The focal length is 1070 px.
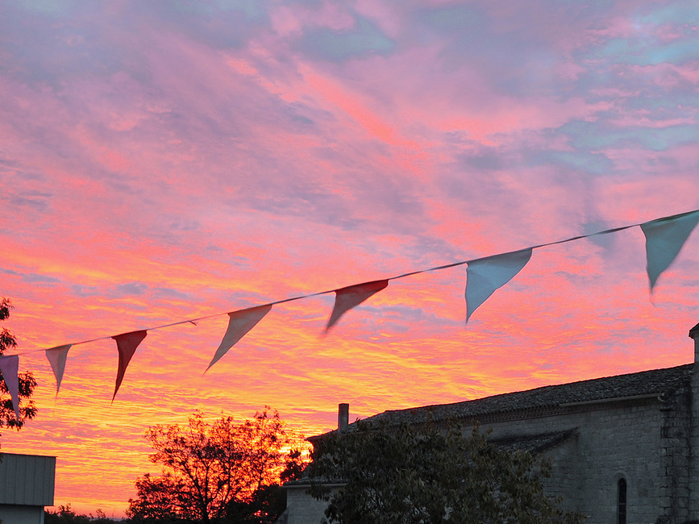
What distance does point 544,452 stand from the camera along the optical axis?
1221 inches

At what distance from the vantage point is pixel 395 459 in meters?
21.2

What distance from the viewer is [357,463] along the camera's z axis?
21287 millimetres

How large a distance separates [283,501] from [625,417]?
37.3 metres

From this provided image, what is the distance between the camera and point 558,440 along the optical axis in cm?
3153

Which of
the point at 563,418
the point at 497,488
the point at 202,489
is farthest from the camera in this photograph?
the point at 202,489

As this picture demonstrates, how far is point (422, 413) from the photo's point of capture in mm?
45467

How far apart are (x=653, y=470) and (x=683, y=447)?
141cm

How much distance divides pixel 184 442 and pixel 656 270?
49.5 meters

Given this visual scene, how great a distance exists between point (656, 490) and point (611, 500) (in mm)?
2160

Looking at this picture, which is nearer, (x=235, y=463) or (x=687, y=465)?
(x=687, y=465)

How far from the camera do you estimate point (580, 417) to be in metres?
32.4

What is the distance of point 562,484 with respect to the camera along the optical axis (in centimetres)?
3133

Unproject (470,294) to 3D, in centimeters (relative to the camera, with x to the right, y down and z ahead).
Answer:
(129, 35, 1137)

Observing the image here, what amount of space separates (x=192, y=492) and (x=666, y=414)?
35541 millimetres

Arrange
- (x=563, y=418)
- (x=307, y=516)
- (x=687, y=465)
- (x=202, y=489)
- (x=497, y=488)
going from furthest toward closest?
(x=202, y=489) > (x=307, y=516) > (x=563, y=418) > (x=687, y=465) > (x=497, y=488)

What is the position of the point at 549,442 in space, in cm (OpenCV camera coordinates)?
(594, 538, 3144)

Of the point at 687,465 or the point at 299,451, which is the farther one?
the point at 299,451

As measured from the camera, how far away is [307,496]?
4226 cm

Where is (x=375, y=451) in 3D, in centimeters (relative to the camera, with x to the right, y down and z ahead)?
(53, 376, 2129)

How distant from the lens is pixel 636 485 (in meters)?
29.5

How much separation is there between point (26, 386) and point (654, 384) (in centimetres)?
1656

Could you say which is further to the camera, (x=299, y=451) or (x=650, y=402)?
(x=299, y=451)
